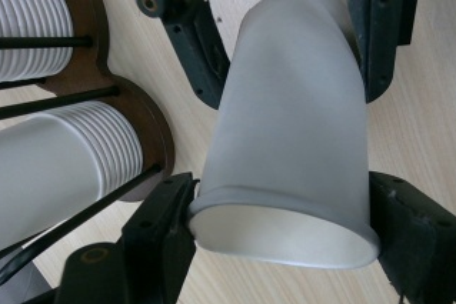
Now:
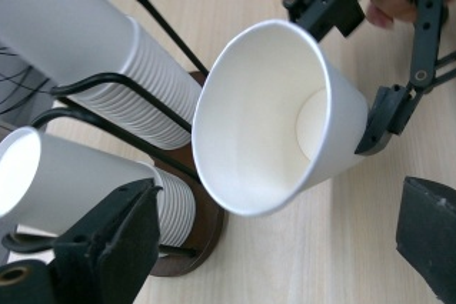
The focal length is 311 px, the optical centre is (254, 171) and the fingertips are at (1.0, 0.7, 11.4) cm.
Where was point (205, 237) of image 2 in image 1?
[159, 147]
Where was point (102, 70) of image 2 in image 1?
out of view
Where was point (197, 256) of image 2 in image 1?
[164, 167]
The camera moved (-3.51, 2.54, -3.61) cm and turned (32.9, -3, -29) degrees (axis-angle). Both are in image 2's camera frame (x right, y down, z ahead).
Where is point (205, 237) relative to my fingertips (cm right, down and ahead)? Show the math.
Match in image 1: (159, 147)
Lens distortion: small
Without the rotation = (159, 147) rotated by (-32.9, 3, 29) degrees = (147, 284)
Shift in x = 147 - 205 = -58 px
Pixels from centre = 147 - 254 = -107 px
Depth = (focal length * move right - pixels from centre * move ahead) / shift = (311 * (-3.51) - (-107) * (-3.61)) / (-58) = (-1091.61 - 386.27) / (-58) = -1477.88 / (-58) = 25.5 cm
Right of the camera = (x - centre x) * depth / focal length = (205 - 254) * 25.5 / 311 = -4.0 cm
Down from the camera = (y - centre y) * depth / focal length = (237 - 171) * 25.5 / 311 = 5.4 cm
From the fingertips = (right, down, depth) - fingertips = (-4.0, 5.4, 25.5) - (1.0, 0.7, 11.4) = (-5.0, 4.7, 14.1) cm
Would closing now pinch that exact spot? no
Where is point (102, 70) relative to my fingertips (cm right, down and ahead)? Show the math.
Match in image 1: out of view, so can't triangulate
Depth: about 20.3 cm
Right of the camera = (x - centre x) * depth / focal length = (102 - 254) * 20.3 / 311 = -9.9 cm
Down from the camera = (y - centre y) * depth / focal length = (70 - 171) * 20.3 / 311 = -6.6 cm
From the fingertips = (right, down, depth) - fingertips = (-9.9, -6.6, 20.3) - (1.0, 0.7, 11.4) = (-10.9, -7.3, 8.9) cm
Would closing now pinch that exact spot? no
